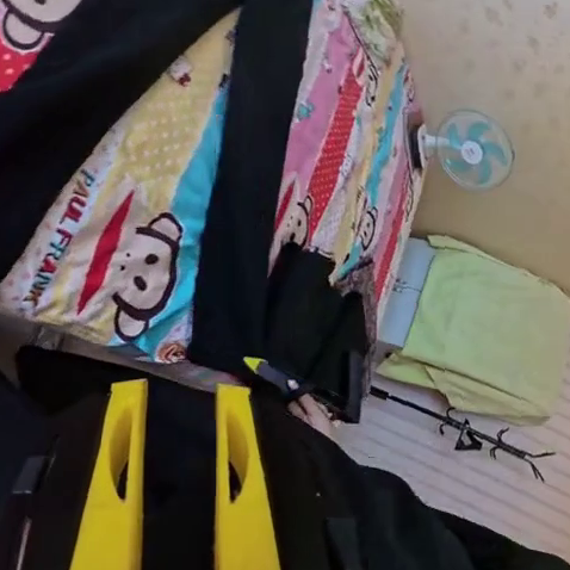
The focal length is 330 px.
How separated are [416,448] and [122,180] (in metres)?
2.23

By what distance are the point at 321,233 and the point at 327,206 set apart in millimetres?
67

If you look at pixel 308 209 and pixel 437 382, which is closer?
pixel 308 209

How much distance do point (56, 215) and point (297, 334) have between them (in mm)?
483

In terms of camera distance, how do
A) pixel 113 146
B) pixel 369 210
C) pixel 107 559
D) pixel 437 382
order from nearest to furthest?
pixel 107 559 → pixel 113 146 → pixel 369 210 → pixel 437 382

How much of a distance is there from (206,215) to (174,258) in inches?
3.45

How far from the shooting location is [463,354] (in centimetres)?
185.5

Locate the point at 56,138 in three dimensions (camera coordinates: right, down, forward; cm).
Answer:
(-20.1, -15.9, 26.8)

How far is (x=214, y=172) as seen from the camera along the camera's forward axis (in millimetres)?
496

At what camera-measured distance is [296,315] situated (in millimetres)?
655

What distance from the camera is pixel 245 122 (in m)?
0.50

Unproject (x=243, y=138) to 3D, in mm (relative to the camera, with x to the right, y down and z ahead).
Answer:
(-50, -224, 504)

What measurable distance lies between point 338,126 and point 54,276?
751 millimetres

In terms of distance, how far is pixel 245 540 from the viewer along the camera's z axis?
0.06 metres

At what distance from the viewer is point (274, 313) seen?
0.64 meters

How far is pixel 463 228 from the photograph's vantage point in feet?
6.73

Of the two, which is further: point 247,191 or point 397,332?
point 397,332

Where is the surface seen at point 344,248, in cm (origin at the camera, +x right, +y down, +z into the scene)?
(16.1, -10.2, 94.1)

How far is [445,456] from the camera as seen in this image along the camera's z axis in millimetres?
1875

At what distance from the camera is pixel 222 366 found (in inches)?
19.67

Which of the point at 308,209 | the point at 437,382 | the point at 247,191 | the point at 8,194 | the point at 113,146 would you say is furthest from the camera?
the point at 437,382

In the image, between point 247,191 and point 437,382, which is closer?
point 247,191

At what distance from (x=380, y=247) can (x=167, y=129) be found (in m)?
0.92
